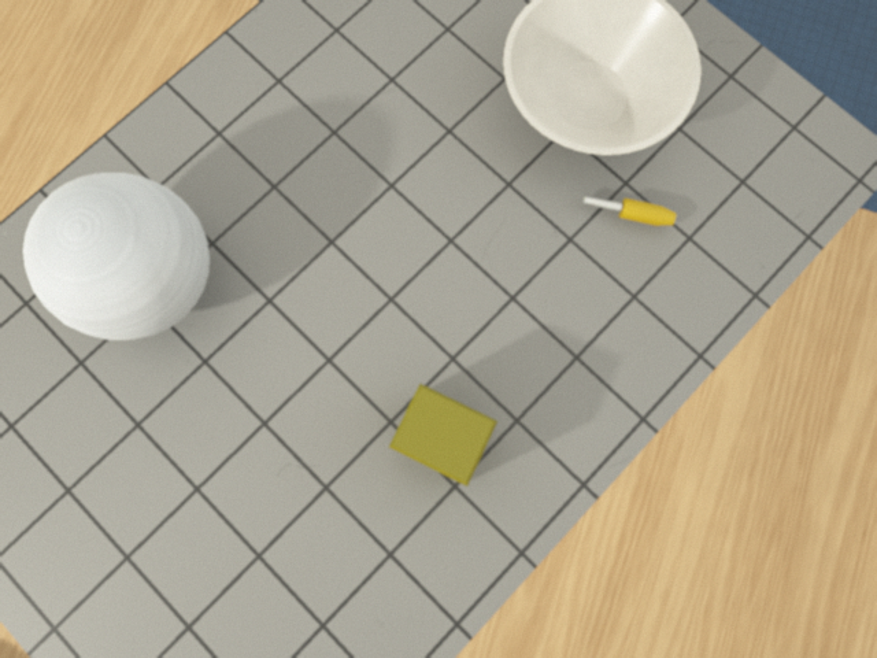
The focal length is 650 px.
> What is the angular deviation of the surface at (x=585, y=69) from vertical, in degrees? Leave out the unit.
89
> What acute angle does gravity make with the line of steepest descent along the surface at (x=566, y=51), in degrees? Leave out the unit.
44
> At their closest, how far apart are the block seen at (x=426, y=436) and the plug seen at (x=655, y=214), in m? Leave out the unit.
0.109
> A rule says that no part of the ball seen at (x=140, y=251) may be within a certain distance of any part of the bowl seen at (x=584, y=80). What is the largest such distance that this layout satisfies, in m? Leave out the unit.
0.143
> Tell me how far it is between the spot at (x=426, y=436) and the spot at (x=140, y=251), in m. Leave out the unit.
0.125
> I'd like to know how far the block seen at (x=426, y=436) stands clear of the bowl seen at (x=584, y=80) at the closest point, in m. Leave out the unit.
0.119
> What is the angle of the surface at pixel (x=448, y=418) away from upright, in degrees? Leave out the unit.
90
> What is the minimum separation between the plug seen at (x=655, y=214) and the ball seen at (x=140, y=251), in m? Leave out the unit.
0.166
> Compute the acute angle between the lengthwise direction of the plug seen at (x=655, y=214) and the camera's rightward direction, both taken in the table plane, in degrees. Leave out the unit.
13
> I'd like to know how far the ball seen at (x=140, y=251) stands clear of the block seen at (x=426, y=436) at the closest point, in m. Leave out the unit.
0.098
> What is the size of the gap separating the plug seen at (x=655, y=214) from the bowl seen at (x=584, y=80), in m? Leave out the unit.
0.021
